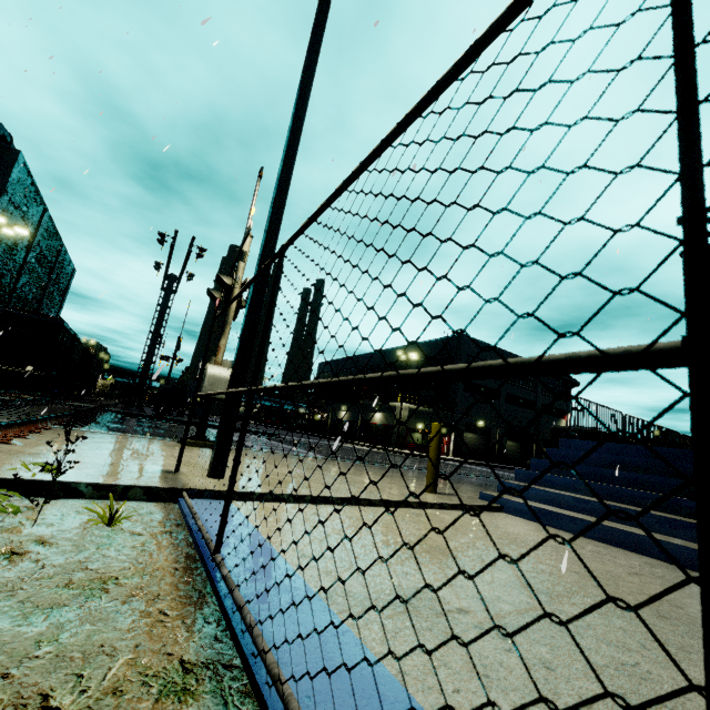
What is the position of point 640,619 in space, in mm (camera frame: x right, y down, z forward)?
(358, 331, 444)

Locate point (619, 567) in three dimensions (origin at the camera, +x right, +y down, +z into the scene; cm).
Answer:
(264, 212, 355)

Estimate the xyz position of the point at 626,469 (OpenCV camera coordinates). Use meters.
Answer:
(4.81, 2.04, 6.29)

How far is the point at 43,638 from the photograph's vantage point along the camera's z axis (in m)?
1.33

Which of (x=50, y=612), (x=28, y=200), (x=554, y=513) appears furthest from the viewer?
(x=28, y=200)

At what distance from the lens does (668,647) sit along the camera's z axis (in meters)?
1.97

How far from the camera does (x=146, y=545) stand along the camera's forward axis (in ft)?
7.70

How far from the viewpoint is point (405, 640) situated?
1.62 metres

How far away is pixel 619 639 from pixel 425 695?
1.44 m

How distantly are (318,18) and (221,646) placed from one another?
8002mm

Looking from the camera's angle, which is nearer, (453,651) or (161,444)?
(453,651)

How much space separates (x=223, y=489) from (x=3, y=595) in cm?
221

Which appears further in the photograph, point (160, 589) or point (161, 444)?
point (161, 444)

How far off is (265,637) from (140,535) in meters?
1.54

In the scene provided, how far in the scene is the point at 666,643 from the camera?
201 centimetres

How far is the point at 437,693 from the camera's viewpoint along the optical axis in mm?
1302

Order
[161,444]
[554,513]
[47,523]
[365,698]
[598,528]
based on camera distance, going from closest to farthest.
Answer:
[365,698], [47,523], [598,528], [554,513], [161,444]

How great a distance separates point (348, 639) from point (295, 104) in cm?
648

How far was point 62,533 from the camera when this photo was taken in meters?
2.32

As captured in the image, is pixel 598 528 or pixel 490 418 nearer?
pixel 598 528

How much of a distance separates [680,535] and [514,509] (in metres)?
2.01

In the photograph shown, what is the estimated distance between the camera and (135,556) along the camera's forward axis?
84.7 inches

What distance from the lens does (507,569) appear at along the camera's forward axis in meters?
2.90
